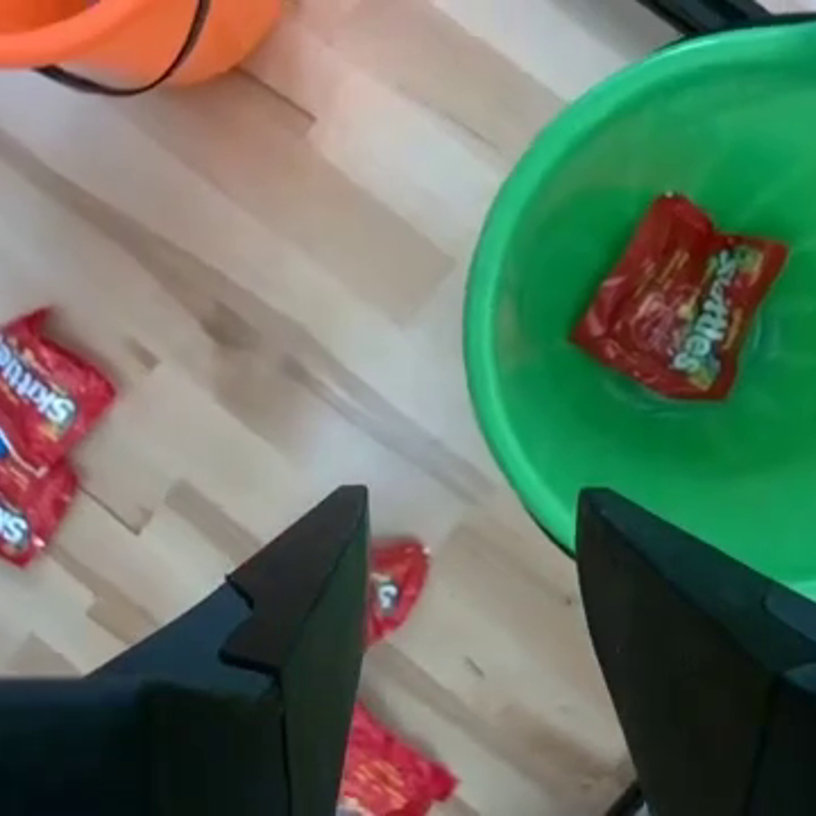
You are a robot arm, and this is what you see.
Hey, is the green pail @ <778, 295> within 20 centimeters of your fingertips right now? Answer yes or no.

No

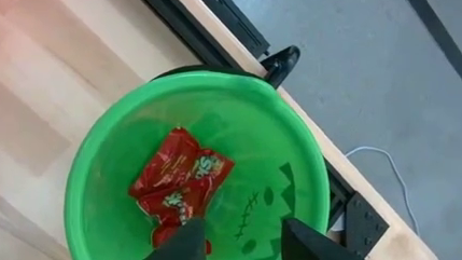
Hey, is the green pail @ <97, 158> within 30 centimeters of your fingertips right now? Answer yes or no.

Yes

